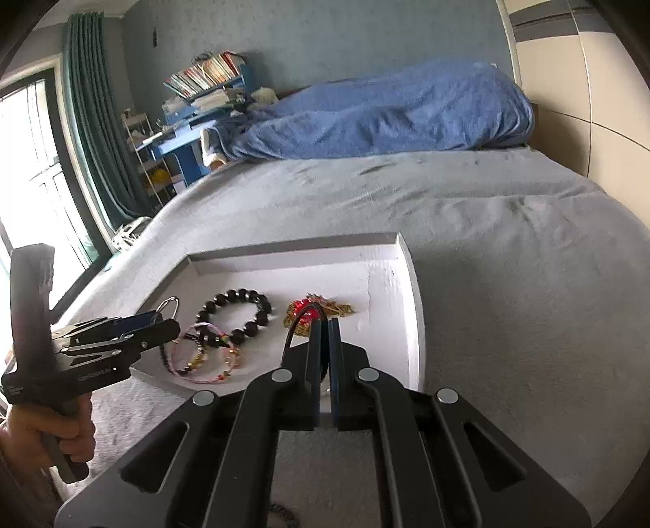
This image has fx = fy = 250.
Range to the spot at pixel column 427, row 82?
It's about 74.3 cm away.
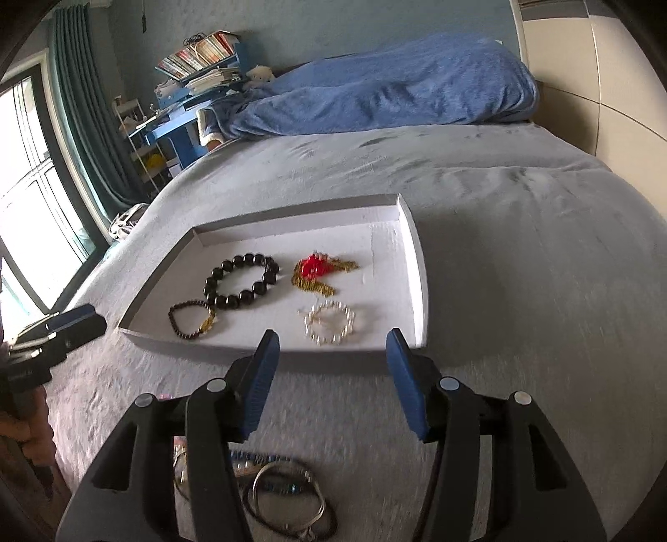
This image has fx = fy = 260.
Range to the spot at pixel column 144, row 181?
It's about 165.7 cm away.
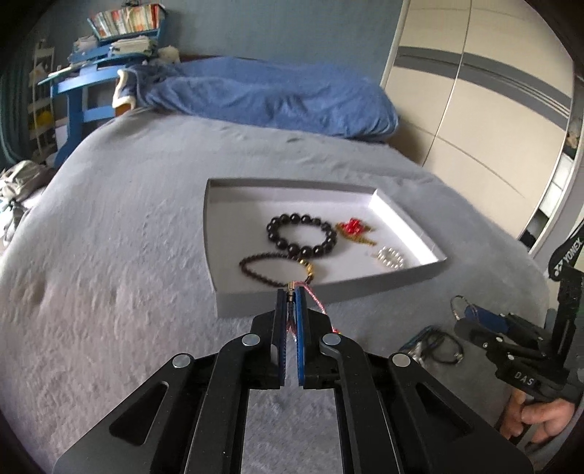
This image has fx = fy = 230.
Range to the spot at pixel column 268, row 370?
It's about 6.6 cm away.
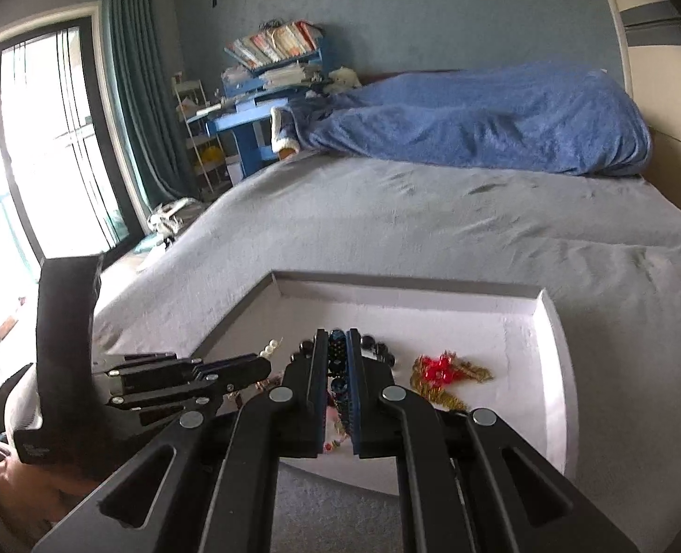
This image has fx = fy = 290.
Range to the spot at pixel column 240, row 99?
It's about 131.8 cm away.
